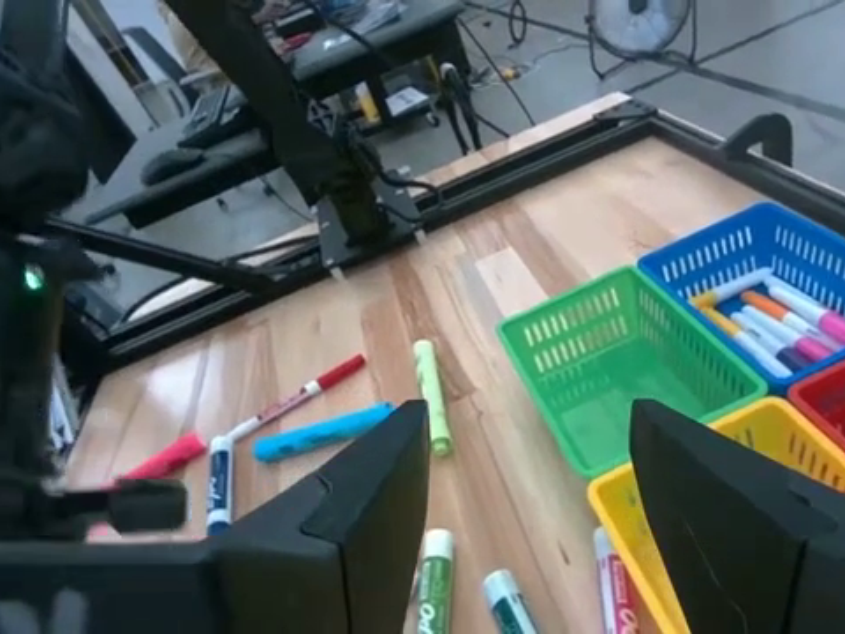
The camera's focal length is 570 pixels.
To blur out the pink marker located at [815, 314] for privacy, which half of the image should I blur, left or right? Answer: Right.
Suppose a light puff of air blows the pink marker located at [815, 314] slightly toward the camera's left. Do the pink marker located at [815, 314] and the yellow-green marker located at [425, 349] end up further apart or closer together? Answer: Closer together.
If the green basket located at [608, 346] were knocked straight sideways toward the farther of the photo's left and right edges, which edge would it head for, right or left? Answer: Left.
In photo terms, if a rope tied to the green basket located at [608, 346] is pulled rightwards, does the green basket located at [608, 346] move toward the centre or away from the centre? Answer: Away from the centre.
